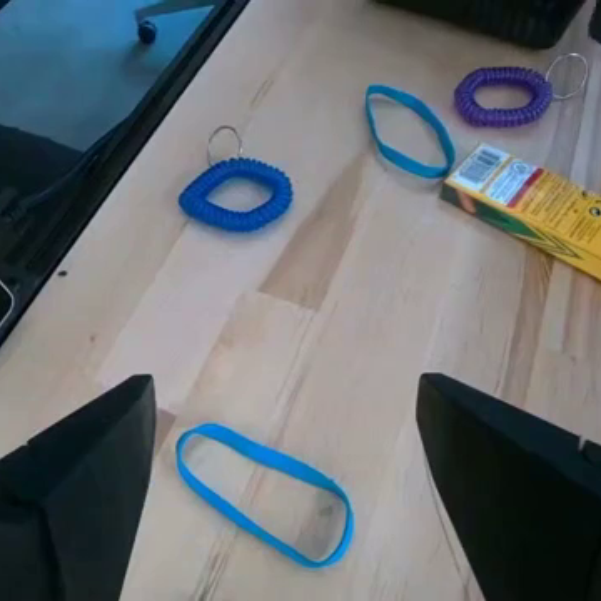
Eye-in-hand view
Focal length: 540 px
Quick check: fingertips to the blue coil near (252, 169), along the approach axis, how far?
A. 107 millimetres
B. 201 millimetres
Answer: B
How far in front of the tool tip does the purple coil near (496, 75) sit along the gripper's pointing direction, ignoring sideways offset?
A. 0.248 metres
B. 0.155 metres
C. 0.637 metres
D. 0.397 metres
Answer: A
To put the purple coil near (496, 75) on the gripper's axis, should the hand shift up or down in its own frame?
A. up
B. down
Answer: A
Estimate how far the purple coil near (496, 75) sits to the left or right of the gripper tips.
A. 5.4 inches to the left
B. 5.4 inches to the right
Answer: B
